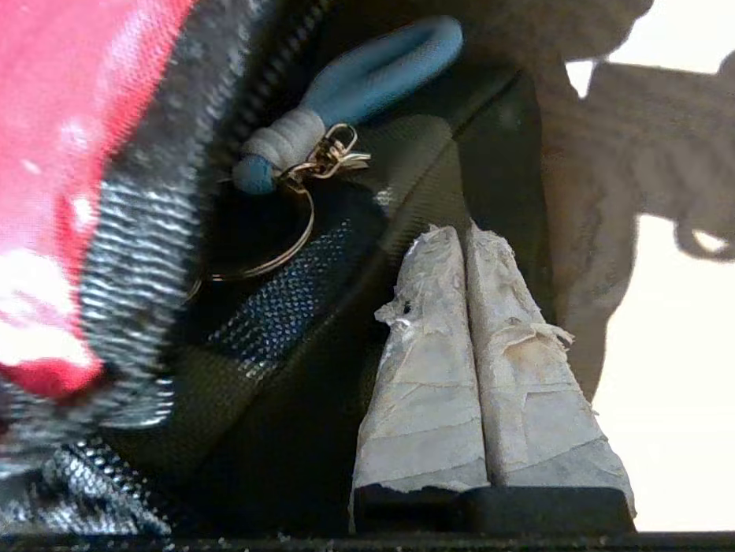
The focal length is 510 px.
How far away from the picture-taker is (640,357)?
0.223m

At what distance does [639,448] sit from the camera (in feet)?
0.822

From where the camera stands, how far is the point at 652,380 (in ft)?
0.739

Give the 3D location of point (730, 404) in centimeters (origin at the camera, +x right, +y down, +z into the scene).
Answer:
(16.3, 5.8, 21.0)

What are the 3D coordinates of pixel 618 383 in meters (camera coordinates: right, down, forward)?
(0.123, 0.053, 0.237)

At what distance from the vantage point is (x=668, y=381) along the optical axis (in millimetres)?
221

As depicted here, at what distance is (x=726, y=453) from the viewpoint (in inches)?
8.88

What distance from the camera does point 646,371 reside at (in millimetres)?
225

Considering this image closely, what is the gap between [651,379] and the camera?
0.741 ft

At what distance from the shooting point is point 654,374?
22.3 cm

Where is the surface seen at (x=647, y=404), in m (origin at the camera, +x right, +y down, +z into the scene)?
(0.137, 0.063, 0.234)

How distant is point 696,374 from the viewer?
21.2 cm
